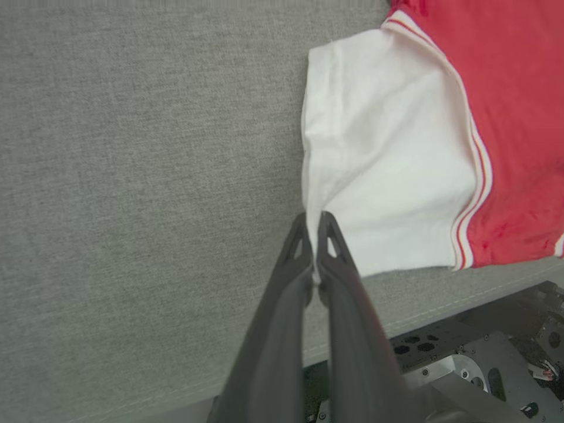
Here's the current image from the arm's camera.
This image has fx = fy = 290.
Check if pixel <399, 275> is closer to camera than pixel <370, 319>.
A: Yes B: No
B
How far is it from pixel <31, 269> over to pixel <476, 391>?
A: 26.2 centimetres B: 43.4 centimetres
B
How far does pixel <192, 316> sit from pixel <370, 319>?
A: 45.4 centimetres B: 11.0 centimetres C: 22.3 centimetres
B
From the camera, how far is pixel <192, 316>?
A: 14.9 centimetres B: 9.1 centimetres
A
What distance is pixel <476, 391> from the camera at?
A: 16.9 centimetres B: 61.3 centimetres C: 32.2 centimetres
C
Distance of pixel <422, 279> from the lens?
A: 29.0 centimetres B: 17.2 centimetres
B
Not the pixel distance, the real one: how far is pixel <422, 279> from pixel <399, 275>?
1.6 centimetres
